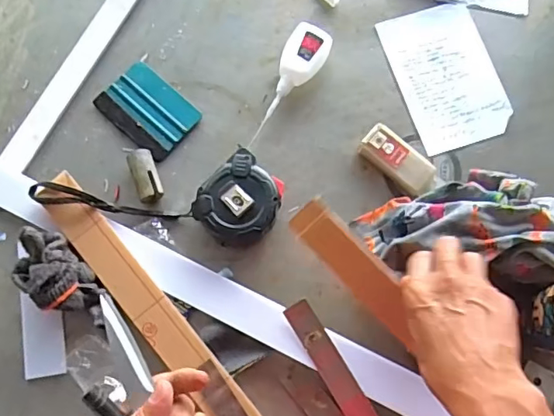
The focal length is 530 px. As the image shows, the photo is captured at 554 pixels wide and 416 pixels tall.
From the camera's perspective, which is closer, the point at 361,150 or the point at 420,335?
the point at 420,335

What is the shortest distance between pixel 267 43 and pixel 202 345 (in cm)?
33.6

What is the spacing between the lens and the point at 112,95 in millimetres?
573

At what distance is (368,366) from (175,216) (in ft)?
0.801

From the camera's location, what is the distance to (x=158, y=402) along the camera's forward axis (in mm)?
381

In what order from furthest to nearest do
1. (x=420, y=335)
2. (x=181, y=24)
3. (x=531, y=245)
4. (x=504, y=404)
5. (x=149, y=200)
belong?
1. (x=181, y=24)
2. (x=149, y=200)
3. (x=531, y=245)
4. (x=420, y=335)
5. (x=504, y=404)

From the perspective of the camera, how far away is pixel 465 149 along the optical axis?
22.51 inches

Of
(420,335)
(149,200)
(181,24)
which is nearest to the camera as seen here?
(420,335)

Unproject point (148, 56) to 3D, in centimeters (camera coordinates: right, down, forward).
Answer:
(-14.1, -16.6, 58.7)

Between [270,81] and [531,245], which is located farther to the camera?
[270,81]

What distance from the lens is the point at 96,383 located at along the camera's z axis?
1.647 feet

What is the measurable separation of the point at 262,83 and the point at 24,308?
13.27 inches

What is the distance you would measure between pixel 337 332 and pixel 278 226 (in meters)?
0.121

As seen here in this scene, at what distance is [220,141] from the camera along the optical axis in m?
0.573

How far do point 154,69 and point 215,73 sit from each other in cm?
6.7

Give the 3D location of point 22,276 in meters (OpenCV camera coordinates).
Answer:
(-0.229, 0.062, 0.480)

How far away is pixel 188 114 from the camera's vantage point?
0.573 meters

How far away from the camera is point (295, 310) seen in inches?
19.95

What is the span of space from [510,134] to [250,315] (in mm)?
338

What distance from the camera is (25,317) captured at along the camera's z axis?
0.521m

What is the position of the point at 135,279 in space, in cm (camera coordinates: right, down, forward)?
(-13.8, 6.9, 52.1)

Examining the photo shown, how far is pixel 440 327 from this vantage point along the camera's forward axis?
15.02 inches

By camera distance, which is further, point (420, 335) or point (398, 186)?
point (398, 186)
